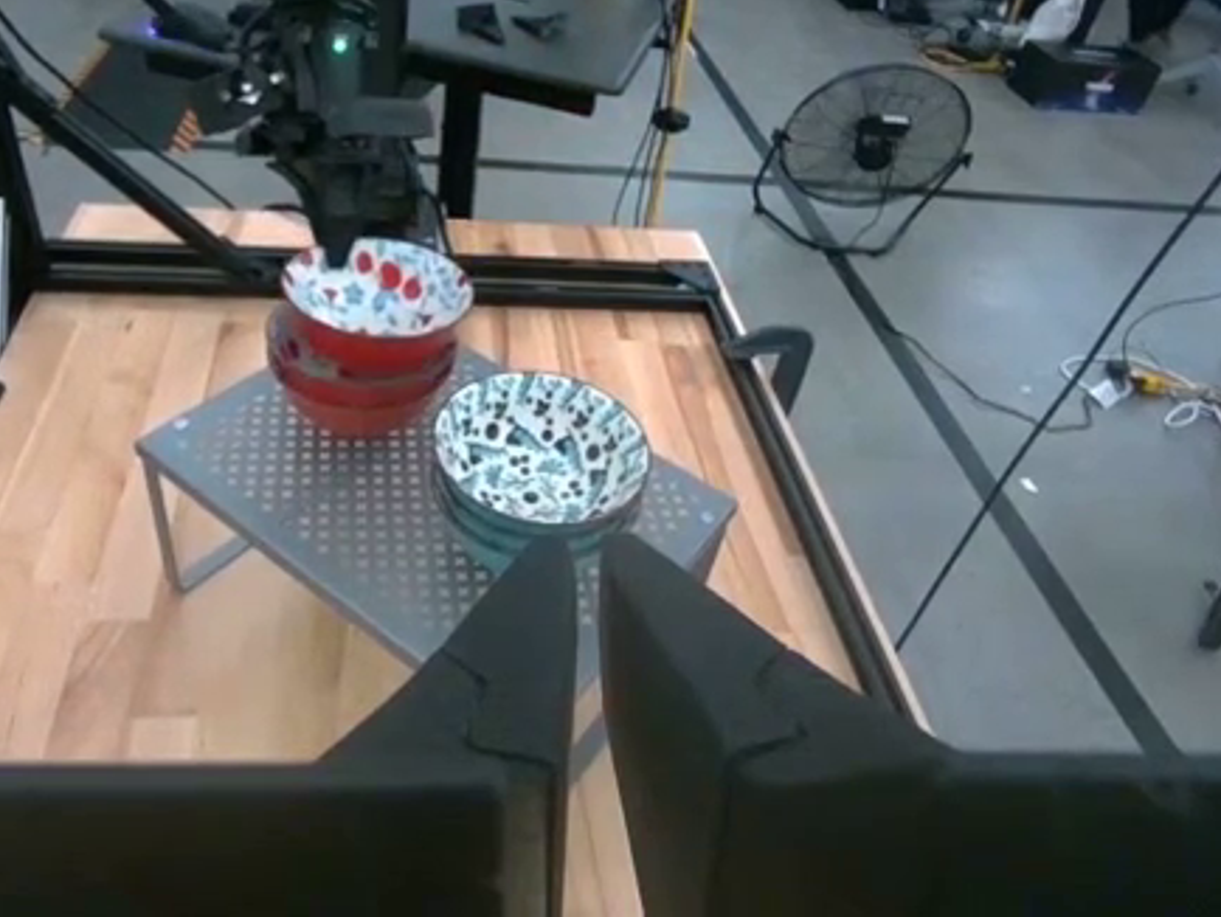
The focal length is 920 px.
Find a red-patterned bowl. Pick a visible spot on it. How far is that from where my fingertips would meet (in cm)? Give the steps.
Where the fingertips would meet: pixel (592, 571), depth ≈ 10.9 cm
Red-patterned bowl: pixel (384, 308), depth ≈ 57.8 cm
Forward = object depth - fingertip depth = 57.8 - 10.9 = 46.9 cm
Right of the fingertips ≈ -8.6 cm
Down from the fingertips ≈ -8.7 cm
Total distance = sqrt(forward^2 + right^2 + down^2) = sqrt(46.9^2 + (-8.6)^2 + (-8.7)^2) = 48.5 cm
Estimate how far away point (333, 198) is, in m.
0.57
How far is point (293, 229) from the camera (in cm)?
104.3
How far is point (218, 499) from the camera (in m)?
0.55
